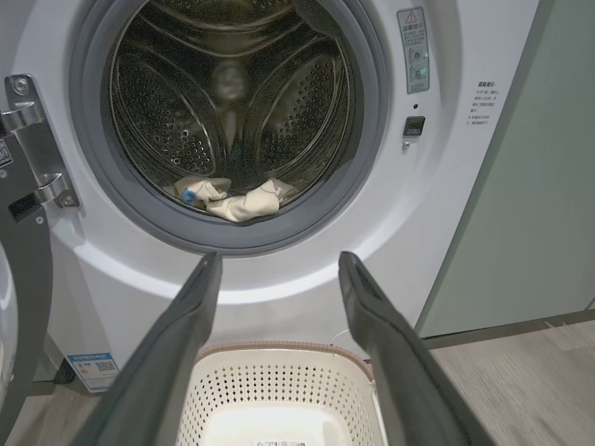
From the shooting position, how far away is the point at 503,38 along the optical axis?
0.973 feet

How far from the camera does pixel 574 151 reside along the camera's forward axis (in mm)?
401

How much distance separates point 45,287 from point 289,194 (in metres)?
0.326

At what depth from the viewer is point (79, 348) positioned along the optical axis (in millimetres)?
450

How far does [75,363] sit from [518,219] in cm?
72.9

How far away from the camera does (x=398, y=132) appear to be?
1.167ft

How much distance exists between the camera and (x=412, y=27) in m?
0.291

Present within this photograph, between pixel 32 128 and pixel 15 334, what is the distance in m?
0.190

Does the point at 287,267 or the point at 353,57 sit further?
the point at 287,267

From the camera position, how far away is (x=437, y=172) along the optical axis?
37.5 centimetres

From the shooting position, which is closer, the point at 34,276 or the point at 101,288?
the point at 34,276

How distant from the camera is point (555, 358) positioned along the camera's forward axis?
0.673 metres

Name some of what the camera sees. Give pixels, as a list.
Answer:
- steel drum (158,118)

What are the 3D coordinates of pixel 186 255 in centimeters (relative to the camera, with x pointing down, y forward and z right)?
(4.5, 40.4, -15.1)

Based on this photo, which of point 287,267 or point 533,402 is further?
point 533,402

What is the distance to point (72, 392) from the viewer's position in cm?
56.3

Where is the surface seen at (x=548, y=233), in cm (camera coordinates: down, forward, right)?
(1.7, 48.9, 39.9)

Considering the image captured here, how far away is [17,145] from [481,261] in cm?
61.2
